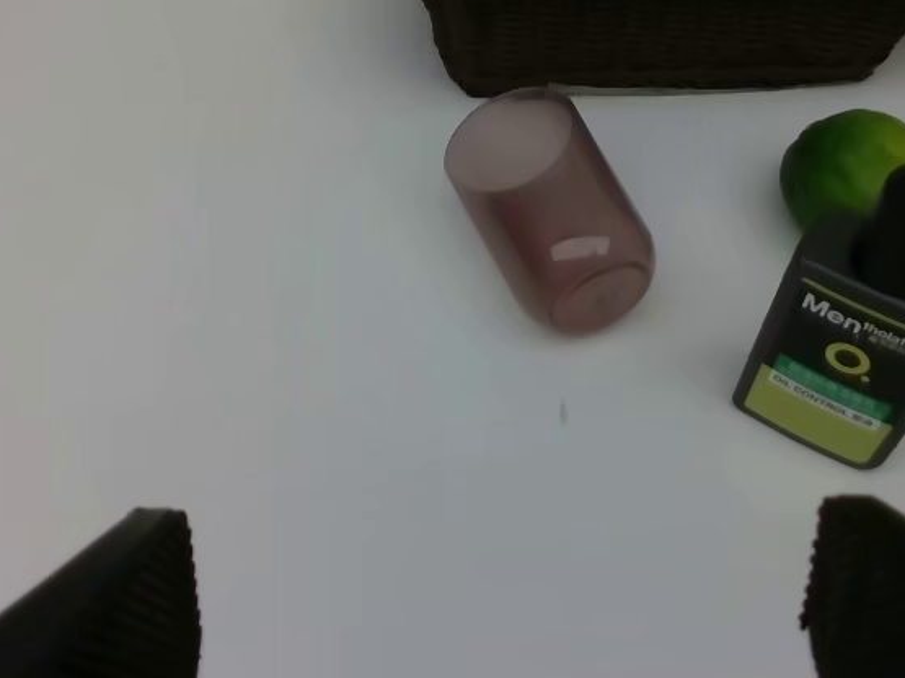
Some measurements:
From the camera's view, can you rule out the dark green black-capped bottle at 874,318 being to the right of the mauve cup?
no
Suppose the mauve cup stays put and the dark green black-capped bottle at 874,318 gets nudged away from it. Seen from the camera, does the dark green black-capped bottle at 874,318 slide right or left?
right
If you were moving the green fruit at 845,155 instead, would you move it left or right, as the camera sees it, to put it dead centre?
left
